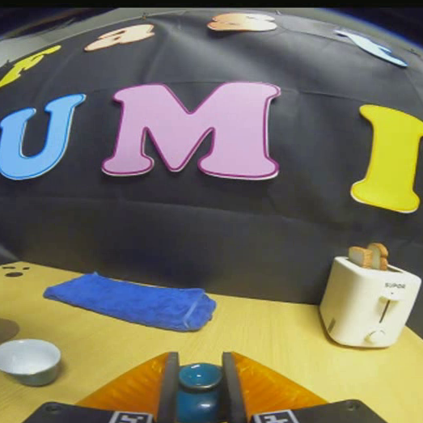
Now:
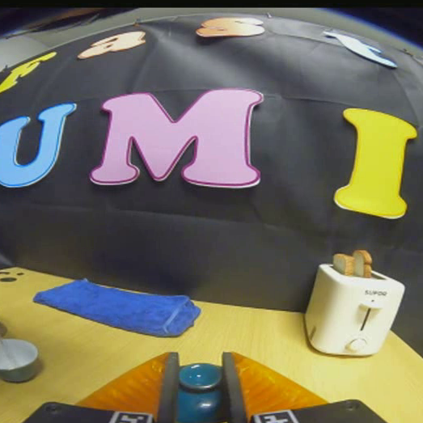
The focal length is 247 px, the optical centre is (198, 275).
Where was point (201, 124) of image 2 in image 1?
[218, 115]
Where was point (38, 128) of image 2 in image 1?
[45, 119]
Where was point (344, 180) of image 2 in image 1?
[360, 174]
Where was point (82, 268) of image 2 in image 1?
[93, 262]
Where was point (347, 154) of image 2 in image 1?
[363, 148]
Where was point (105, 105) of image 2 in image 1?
[117, 96]
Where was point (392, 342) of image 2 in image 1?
[407, 335]
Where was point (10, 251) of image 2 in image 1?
[16, 245]
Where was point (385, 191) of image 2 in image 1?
[399, 186]
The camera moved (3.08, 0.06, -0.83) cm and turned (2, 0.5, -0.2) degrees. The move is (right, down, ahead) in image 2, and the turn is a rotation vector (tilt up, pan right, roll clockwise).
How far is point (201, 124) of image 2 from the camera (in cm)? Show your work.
In image 1: (218, 115)
Lens distortion: too large to triangulate
Estimated depth ≈ 40.1 cm
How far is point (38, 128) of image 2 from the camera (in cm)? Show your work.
In image 1: (45, 119)
Lens distortion: too large to triangulate
Estimated depth ≈ 43.6 cm
